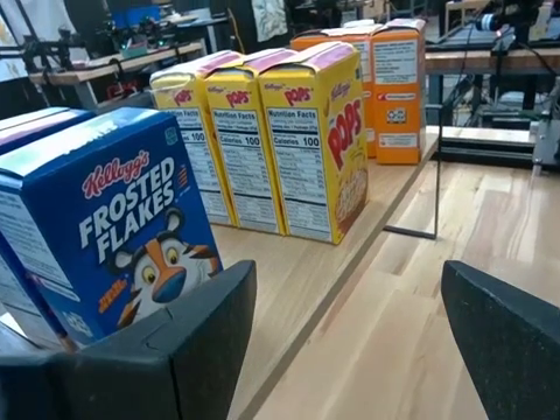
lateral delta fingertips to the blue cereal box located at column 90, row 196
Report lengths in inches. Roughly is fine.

Maybe 4 in to the left.

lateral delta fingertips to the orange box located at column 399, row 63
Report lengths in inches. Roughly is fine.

Maybe 2 in to the right.

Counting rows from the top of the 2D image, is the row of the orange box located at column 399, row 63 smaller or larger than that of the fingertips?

The row number is smaller for the orange box located at column 399, row 63.

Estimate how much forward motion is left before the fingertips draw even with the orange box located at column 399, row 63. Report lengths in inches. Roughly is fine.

Something like 10 in.

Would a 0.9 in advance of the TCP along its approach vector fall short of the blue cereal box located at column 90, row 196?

yep

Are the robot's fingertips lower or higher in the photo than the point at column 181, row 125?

The robot's fingertips are lower in the photo.

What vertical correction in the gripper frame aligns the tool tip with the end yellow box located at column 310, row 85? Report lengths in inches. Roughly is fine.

You'd move 2 in up.

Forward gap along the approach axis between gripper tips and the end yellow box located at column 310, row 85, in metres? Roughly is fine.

0.14 m more.

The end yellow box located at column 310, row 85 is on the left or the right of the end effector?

Going by the photo, left.

